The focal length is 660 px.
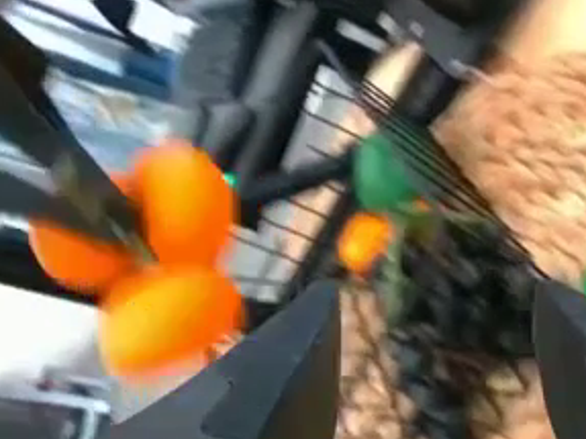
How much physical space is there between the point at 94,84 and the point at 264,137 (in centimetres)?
435.8

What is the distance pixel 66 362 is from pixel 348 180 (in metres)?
4.06

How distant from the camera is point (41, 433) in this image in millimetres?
3299

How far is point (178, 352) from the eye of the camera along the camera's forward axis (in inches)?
7.94

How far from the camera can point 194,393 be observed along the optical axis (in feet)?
0.23

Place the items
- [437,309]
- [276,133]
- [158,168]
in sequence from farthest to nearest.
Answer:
1. [276,133]
2. [437,309]
3. [158,168]

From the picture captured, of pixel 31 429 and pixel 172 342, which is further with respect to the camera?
pixel 31 429

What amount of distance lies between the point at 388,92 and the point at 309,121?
0.20m

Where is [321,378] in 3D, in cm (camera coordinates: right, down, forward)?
(0.4, 2.0, 8.5)

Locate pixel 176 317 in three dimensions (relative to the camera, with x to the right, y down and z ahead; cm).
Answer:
(-3.3, 2.9, 20.3)

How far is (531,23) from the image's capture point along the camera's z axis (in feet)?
1.60

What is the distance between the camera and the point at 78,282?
0.719ft

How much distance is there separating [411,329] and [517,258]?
0.06 m

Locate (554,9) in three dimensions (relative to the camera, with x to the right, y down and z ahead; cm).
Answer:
(19.6, -15.8, 47.0)

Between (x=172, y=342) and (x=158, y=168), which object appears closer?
(x=172, y=342)

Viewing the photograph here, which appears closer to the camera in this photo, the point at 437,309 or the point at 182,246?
the point at 182,246

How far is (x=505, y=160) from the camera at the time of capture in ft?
1.48

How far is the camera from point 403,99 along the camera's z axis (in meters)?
0.60

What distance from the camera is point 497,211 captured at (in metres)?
0.44

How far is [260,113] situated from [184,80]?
1.421ft

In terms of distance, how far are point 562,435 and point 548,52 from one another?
0.43m

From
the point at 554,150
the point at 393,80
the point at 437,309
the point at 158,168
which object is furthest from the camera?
the point at 393,80

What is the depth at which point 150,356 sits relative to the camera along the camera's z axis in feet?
0.66
